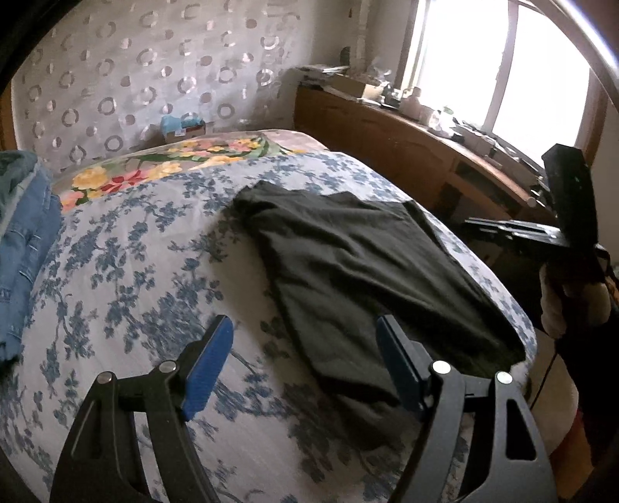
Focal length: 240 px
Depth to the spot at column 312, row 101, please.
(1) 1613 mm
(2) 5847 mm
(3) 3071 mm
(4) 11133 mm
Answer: 1
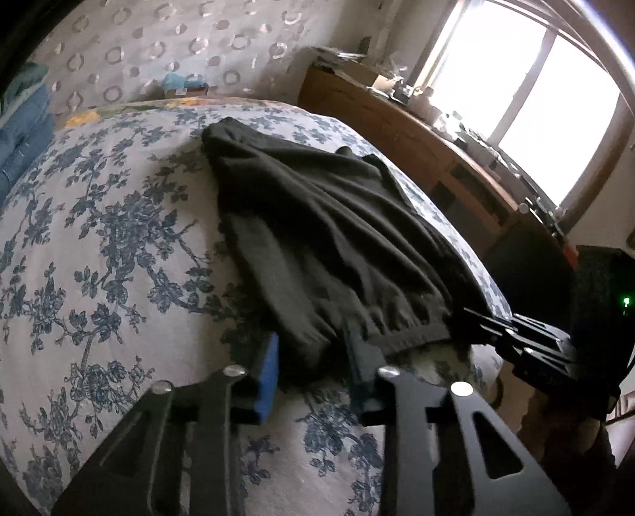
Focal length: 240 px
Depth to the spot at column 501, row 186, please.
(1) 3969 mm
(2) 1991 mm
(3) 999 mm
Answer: 3
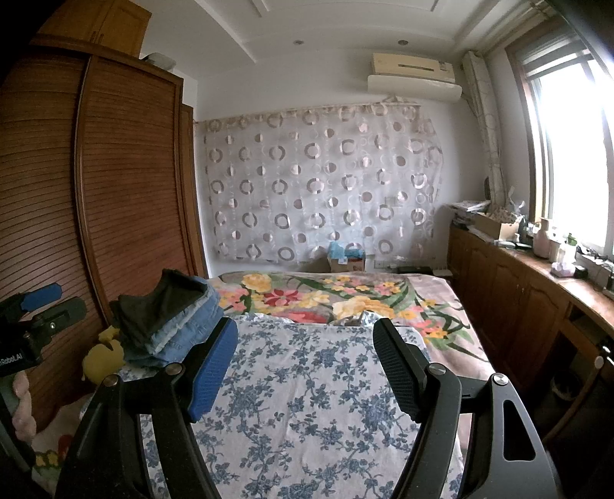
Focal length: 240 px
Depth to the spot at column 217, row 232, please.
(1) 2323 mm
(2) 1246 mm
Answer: 1
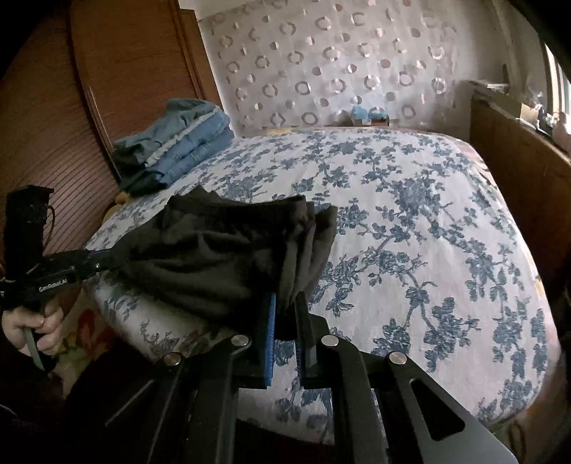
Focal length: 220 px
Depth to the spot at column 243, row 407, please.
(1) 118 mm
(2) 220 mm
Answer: 1
